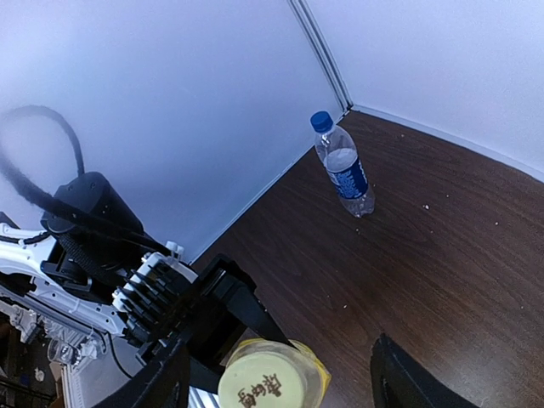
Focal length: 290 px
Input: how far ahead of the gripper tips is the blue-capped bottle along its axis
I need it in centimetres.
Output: 36.1cm
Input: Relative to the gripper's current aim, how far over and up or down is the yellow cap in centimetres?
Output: 0.8cm to the left, then 3.1cm down
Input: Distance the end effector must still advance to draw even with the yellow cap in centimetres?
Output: 0.8cm
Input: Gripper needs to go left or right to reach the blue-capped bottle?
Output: right
